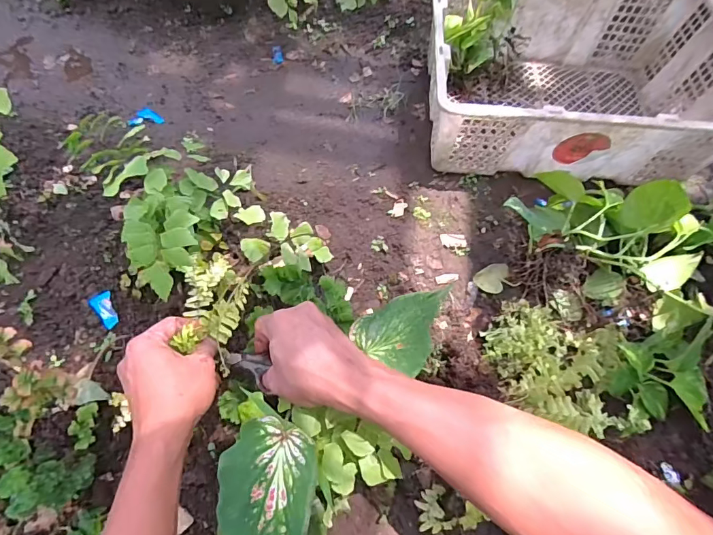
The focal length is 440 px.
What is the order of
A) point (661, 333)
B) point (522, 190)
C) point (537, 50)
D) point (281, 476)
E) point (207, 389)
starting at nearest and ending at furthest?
point (281, 476)
point (207, 389)
point (661, 333)
point (522, 190)
point (537, 50)

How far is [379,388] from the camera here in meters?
0.342

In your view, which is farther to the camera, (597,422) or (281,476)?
(597,422)

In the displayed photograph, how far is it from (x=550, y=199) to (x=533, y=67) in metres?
0.314

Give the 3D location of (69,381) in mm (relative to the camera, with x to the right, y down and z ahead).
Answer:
(-277, 110, 416)

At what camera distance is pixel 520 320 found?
1.921 feet

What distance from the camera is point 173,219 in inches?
17.48

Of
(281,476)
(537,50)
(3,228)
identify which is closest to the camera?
(281,476)

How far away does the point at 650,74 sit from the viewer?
0.823m

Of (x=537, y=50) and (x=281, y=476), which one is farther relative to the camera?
(x=537, y=50)

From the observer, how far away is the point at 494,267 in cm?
64.2

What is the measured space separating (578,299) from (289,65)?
0.654 m

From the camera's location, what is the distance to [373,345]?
417 millimetres

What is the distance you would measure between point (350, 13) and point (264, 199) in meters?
0.468

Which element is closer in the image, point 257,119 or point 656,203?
point 656,203

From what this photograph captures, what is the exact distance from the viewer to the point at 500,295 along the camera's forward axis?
0.639 meters

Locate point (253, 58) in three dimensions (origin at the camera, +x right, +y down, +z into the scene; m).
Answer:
(-0.202, -0.408, 0.852)

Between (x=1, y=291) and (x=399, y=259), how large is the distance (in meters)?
0.517

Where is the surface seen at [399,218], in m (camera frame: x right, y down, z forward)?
(0.064, -0.073, 0.666)

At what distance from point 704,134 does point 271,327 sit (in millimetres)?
643

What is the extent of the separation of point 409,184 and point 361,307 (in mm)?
250

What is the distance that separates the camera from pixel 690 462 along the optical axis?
0.534 meters

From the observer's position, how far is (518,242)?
26.64 inches
